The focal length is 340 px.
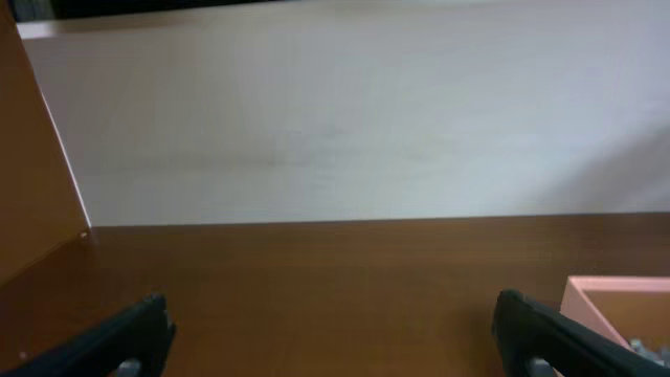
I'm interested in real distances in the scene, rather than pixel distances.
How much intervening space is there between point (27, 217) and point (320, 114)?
539 millimetres

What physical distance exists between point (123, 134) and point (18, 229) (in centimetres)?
22.9

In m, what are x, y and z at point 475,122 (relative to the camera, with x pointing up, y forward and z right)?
(0.115, 0.580, 0.239)

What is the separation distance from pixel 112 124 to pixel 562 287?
2.552 ft

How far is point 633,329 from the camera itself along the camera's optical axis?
12.21 inches

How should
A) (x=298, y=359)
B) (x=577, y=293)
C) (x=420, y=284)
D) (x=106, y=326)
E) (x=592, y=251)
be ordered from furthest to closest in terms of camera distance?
(x=592, y=251)
(x=420, y=284)
(x=298, y=359)
(x=577, y=293)
(x=106, y=326)

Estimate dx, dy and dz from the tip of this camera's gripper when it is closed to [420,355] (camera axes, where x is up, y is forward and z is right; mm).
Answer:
(-142, 263, 90)

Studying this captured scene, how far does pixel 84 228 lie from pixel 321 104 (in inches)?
21.83

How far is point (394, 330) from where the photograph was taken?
1.292 feet

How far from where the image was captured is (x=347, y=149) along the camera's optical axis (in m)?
0.613

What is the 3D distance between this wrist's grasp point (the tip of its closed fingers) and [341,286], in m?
0.395

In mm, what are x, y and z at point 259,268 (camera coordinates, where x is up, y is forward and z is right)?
(-123, 529, -120)

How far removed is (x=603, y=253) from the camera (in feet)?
1.661

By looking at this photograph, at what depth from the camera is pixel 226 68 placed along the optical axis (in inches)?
22.73

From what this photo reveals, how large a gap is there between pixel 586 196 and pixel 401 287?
41.3cm

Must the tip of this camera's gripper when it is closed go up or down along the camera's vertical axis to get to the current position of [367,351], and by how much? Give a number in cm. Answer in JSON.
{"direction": "down", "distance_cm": 14.3}

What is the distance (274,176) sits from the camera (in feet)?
2.104

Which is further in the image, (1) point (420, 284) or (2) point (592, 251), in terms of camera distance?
(2) point (592, 251)

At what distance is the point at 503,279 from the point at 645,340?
16.4 centimetres

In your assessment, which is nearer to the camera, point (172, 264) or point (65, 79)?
point (172, 264)

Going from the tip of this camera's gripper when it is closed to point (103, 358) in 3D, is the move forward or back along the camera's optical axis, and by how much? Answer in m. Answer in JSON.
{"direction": "back", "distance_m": 0.027}

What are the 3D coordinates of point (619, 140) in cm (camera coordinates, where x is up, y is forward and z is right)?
(8.3, 57.2, 48.2)

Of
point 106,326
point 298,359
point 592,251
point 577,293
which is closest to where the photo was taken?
point 106,326

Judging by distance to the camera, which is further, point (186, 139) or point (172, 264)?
point (186, 139)

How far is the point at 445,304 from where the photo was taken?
1.409 feet

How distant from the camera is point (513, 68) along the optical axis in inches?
21.43

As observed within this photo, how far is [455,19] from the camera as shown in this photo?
525 mm
